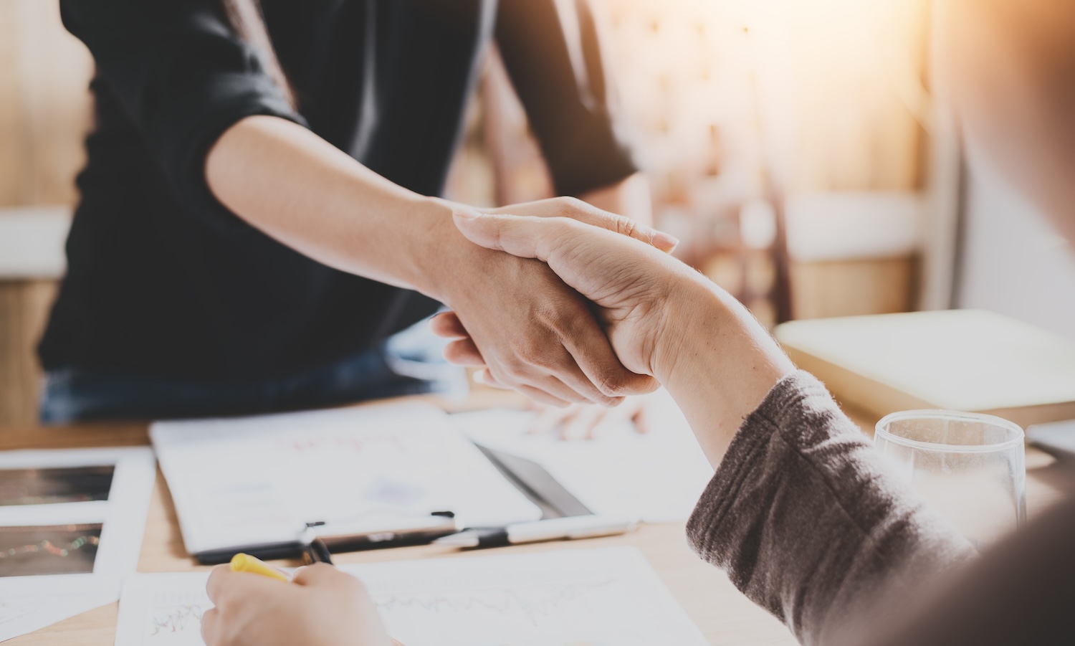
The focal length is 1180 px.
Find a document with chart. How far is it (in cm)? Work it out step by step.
Location: (460, 600)
Edge pixels: (120, 604), (671, 600)
Apparent size = √((671 - 120)² + (604 - 600)²) = 551 px
Actual size ≈ 28.5 cm
Depth = focal length · actual size / apparent size = 1180 · 28.5 / 551 = 61.0 cm
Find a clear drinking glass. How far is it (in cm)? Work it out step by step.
Location: (961, 467)
Edge pixels: (888, 415), (1025, 513)
Apparent size = √((1025 - 888)² + (513 - 415)²) = 168 px
Actual size ≈ 8.2 cm
Depth = focal length · actual size / apparent size = 1180 · 8.2 / 168 = 57.6 cm
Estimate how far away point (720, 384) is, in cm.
57.6
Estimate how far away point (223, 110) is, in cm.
77.3
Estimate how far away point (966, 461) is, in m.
0.572
